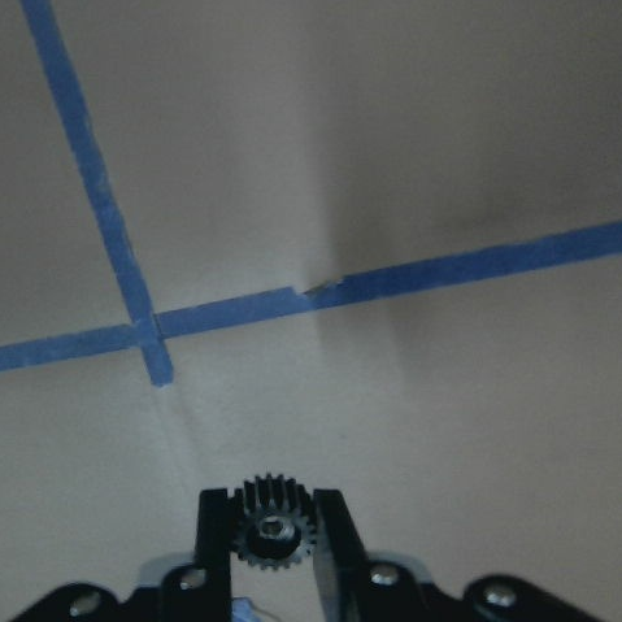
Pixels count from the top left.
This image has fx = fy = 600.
Let's figure out how wide the gear at x=273, y=508 is. Round it. -> 2 cm
Give me the range from the camera to the gear at x=273, y=508. Round it. -> 14 cm
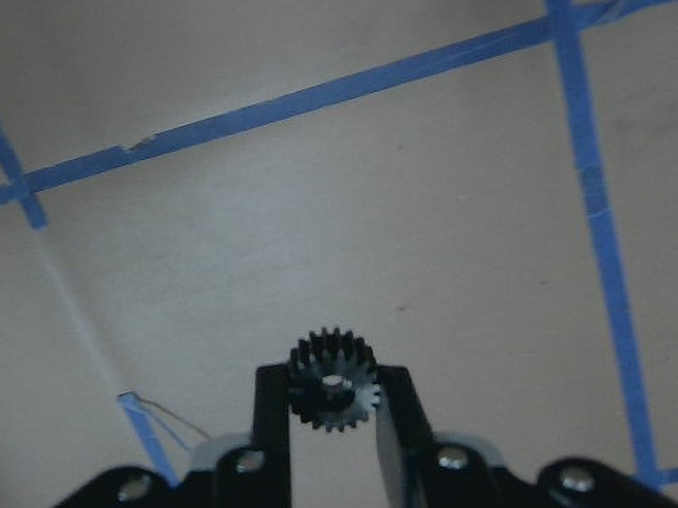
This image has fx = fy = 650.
Give me the range from the camera to the gear at x=334, y=390. Round it. -> 15 cm
